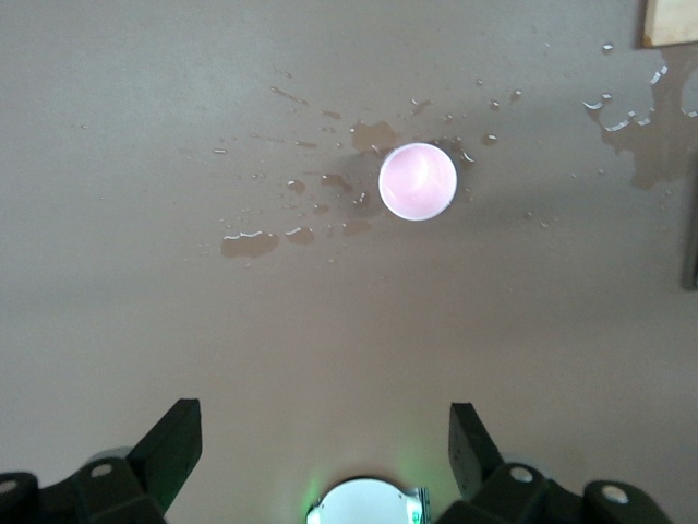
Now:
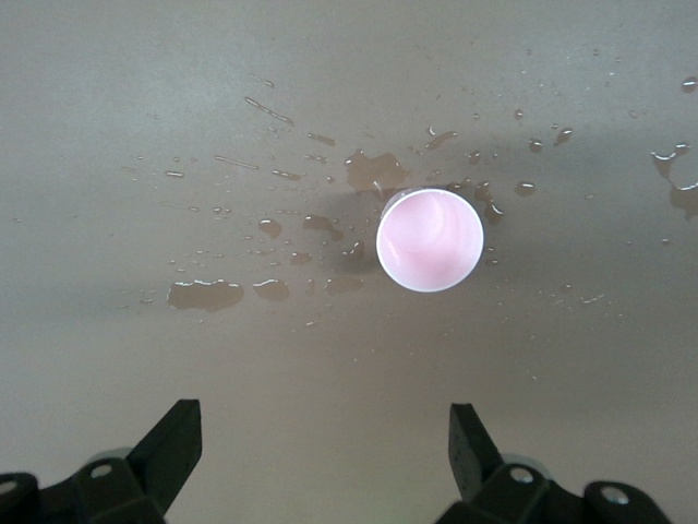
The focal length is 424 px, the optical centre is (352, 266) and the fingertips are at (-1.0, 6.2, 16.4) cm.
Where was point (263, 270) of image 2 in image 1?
[293, 220]
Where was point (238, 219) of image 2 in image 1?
[271, 182]
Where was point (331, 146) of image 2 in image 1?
[338, 119]
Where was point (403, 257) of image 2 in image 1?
[400, 200]
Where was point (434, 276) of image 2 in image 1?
[425, 212]
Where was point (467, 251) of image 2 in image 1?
[448, 190]
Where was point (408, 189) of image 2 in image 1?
[399, 146]
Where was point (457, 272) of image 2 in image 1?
[442, 206]
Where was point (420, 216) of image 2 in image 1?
[410, 166]
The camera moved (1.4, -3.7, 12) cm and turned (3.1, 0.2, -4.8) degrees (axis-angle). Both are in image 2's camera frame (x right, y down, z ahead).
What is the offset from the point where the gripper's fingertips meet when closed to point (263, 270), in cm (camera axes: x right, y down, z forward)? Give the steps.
Match in image 1: (293, 220)
Lens distortion: small
Corrected for the turn = (293, 220) rotated by (-3.1, -0.2, 4.8) degrees = (295, 238)
Disparity in x = 295 - 263 = 32 px
Pixels from centre = 295 - 352 = -57 px
Depth = (focal length * move right - pixels from centre * move ahead) / disparity = (424 * 1.4 - (-57) * 12) / 32 = (593.6 - (-684)) / 32 = 1277.6 / 32 = 39.9 cm
Right of the camera = (x - centre x) * depth / focal length = (263 - 352) * 39.9 / 424 = -8.4 cm
Down from the camera = (y - centre y) * depth / focal length = (270 - 266) * 39.9 / 424 = 0.4 cm
Offset = (right, down, depth) - fingertips = (-8.4, 0.4, 39.9) - (-1.0, 6.2, 16.4) = (-7.4, -5.8, 23.5) cm
Between the fingers? no
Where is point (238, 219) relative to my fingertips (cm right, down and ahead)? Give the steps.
Match in image 1: (271, 182)
Lens distortion: small
Corrected for the turn = (271, 182) rotated by (-3.1, -0.2, 4.8) degrees = (277, 199)
Disparity in x = 277 - 238 = 39 px
Pixels from centre = 277 - 352 = -75 px
Depth = (focal length * move right - pixels from centre * move ahead) / disparity = (424 * 1.4 - (-75) * 12) / 39 = (593.6 - (-900)) / 39 = 1493.6 / 39 = 38.3 cm
Right of the camera = (x - centre x) * depth / focal length = (238 - 352) * 38.3 / 424 = -10.3 cm
Down from the camera = (y - centre y) * depth / focal length = (219 - 266) * 38.3 / 424 = -4.2 cm
Offset = (right, down, depth) - fingertips = (-10.3, -4.2, 38.3) - (-1.0, 6.2, 16.4) = (-9.3, -10.4, 21.9) cm
Between the fingers? no
